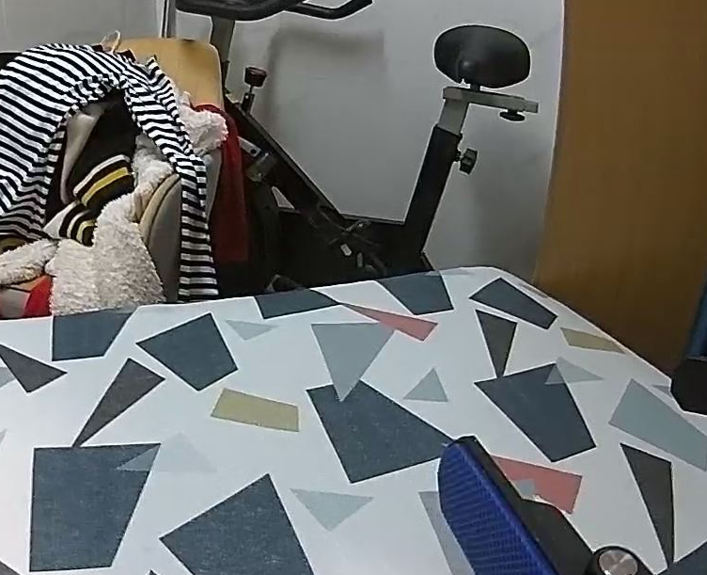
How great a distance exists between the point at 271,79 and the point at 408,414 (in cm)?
123.2

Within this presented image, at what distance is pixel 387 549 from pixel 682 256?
25.72 inches

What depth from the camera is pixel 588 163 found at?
2.613ft

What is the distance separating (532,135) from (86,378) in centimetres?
116.5

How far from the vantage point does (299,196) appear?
4.387ft

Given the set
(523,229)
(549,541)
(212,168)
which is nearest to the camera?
(549,541)

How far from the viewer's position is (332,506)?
17.66 inches

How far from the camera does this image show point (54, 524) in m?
0.38

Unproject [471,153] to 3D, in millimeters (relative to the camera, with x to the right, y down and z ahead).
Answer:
(254, -270, 1169)

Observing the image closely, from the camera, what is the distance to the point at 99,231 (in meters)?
0.81

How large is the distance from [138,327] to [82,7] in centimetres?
107.2

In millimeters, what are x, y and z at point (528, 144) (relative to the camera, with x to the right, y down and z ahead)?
(445, -339, 1356)

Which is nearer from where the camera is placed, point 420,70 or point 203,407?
point 203,407

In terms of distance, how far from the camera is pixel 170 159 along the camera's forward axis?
88.1cm

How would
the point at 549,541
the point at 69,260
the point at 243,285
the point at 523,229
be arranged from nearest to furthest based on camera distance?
the point at 549,541 < the point at 69,260 < the point at 243,285 < the point at 523,229

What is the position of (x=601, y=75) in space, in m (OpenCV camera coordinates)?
(0.370, -0.288, 0.736)

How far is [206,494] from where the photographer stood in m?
0.44

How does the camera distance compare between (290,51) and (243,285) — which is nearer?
(243,285)

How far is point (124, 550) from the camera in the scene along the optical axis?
0.38 metres

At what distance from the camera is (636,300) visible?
2.762 ft

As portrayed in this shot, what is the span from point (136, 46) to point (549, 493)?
111.3cm

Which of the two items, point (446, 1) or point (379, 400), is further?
point (446, 1)

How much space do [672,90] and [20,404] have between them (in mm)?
914
